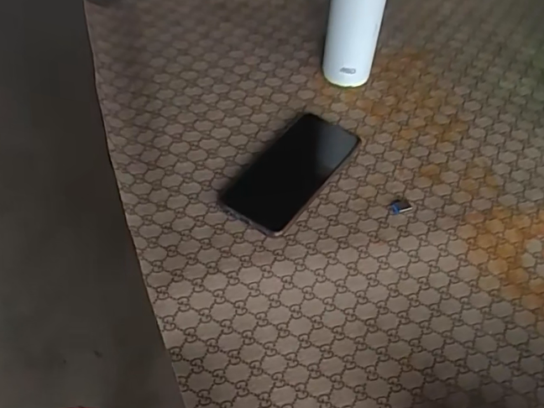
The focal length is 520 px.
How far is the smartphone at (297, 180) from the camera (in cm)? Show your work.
Opposite edges: (333, 123), (241, 220)
Physical span parallel to the image plane ≈ 14.2 cm
Apparent span = √((333 − 241)² + (220 − 123)²) = 134 px
Depth = focal length × physical span / apparent span = 520 × 14.2 / 134 = 55.1 cm
